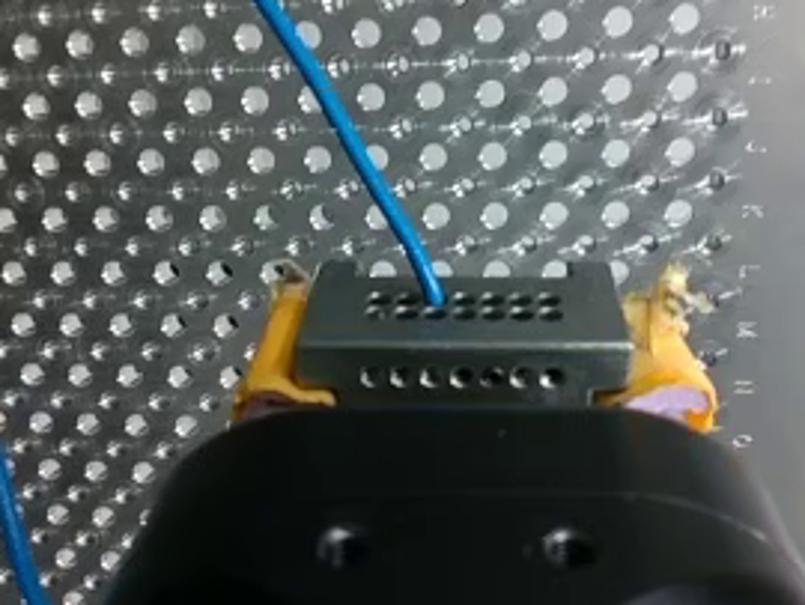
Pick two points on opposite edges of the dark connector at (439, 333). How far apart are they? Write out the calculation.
Actual size ≈ 4.3 cm
Edges: (299, 332), (627, 335)
Size in pixels = √((627 - 299)² + (335 - 332)²) = 328 px
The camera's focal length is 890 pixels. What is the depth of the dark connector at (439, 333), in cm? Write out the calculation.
Distance from the camera = focal length · actual size / size in pixels = 890 · 4.3 / 328 = 11.7 cm
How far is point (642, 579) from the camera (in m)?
0.069
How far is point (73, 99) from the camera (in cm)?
31.2
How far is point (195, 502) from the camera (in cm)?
7.8
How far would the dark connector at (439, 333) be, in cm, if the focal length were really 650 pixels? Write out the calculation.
Distance from the camera = focal length · actual size / size in pixels = 650 · 4.3 / 328 = 8.5 cm
